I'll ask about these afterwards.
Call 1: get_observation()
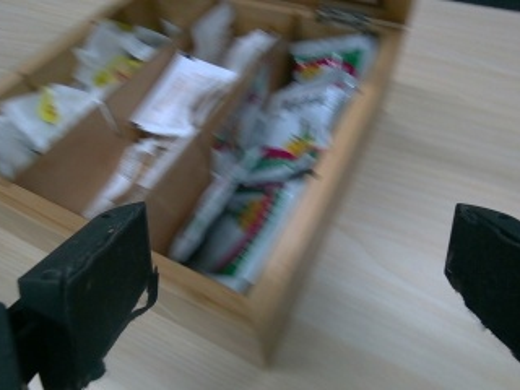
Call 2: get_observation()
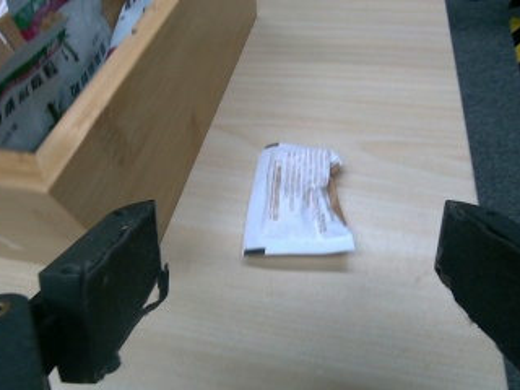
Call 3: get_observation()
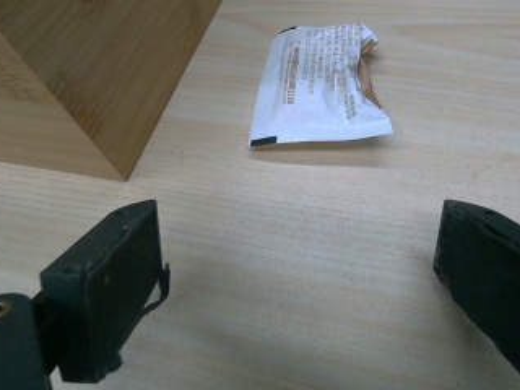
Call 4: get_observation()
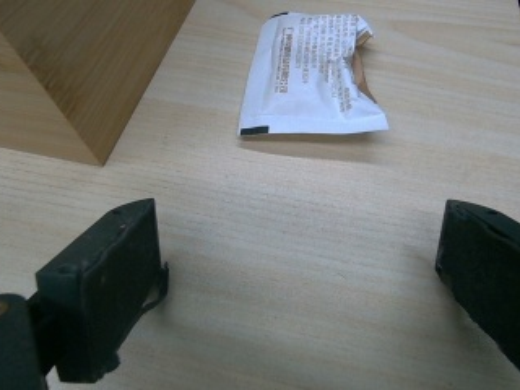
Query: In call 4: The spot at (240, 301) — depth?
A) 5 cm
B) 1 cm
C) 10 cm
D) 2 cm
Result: C
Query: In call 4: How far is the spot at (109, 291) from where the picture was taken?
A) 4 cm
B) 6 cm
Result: B
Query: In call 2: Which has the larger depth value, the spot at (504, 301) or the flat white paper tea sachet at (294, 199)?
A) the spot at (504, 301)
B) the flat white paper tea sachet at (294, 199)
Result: B
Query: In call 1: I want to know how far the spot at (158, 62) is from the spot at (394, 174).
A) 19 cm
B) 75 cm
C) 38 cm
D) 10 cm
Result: A
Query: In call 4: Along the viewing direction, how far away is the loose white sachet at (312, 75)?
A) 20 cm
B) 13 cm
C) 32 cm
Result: B
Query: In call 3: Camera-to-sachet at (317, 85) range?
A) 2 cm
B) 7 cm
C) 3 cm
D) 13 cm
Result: D
